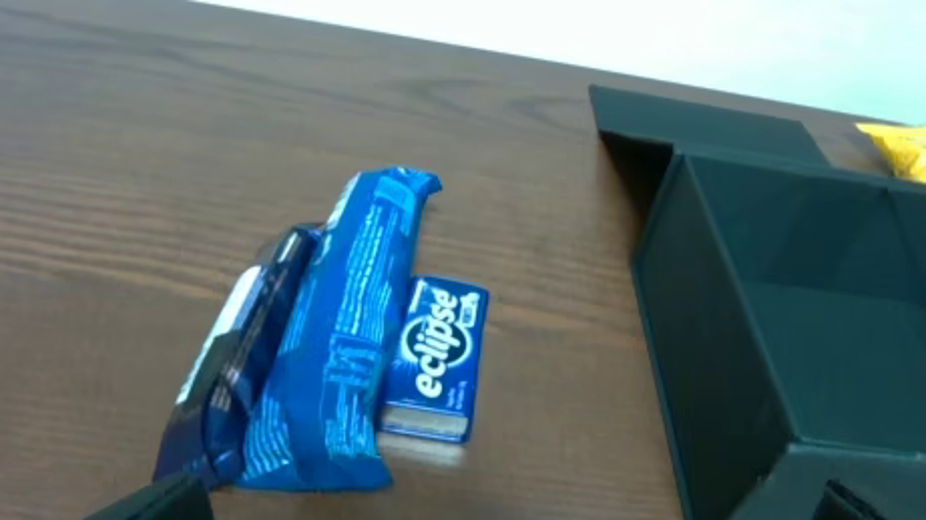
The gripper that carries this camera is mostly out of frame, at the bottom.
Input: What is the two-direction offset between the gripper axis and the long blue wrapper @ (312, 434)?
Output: 2.7 in to the left, 3.1 in down
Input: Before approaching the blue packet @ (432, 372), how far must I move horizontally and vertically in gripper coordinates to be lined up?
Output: 1.2 in to the left, 3.3 in down
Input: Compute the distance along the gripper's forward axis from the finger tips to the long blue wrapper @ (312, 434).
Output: 4.5 in
